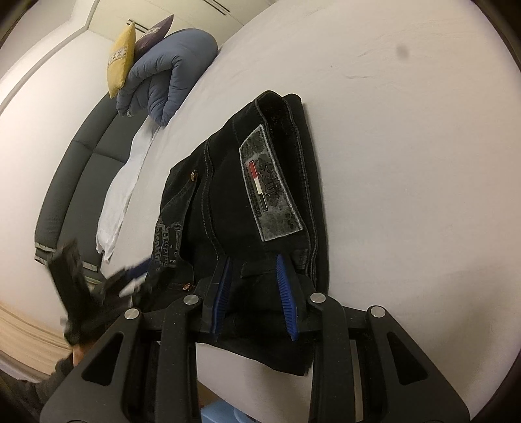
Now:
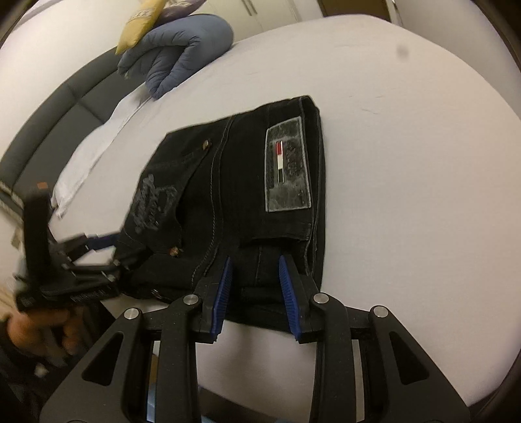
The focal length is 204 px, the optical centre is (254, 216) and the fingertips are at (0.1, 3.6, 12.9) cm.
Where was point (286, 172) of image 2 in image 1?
[266, 197]
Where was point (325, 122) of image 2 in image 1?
[309, 106]
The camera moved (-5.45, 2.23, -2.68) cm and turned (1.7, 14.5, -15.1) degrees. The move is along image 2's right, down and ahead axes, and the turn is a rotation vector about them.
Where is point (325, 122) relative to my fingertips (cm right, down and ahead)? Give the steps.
Match in image 1: (309, 106)
Lens distortion: noticeable, but triangulation still works here
Corrected for the turn = (309, 106) rotated by (-1.7, -14.5, 15.1) degrees = (280, 129)
Shift in x = 280 - 325 = -45 px
Pixels from centre = 280 - 254 = 26 px
Depth = (focal length * move right - pixels from centre * move ahead) / shift = (204 * (-5.45) - 26 * (-2.68)) / (-45) = (-1111.8 - (-69.68)) / (-45) = -1042.12 / (-45) = 23.2 cm
Right of the camera: about 9.1 cm
Down from the camera: about -12.2 cm
From the fingertips = (right, down, depth) - fingertips = (9.1, -12.2, 23.2) - (0.1, 3.6, 12.9) = (9.0, -15.8, 10.3) cm
Would closing now pinch that exact spot? no
